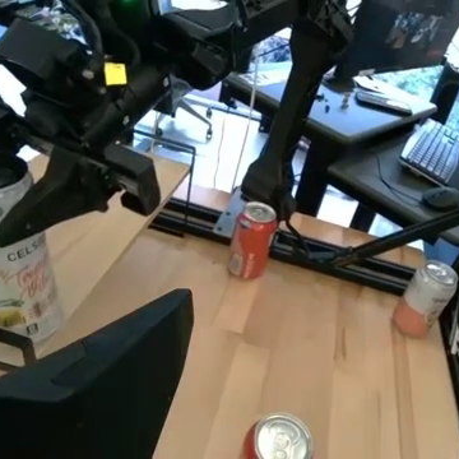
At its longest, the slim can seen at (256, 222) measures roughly 12.6 centimetres.
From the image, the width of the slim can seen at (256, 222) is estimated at 5.8 centimetres.
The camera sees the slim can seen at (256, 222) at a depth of 63.4 centimetres.
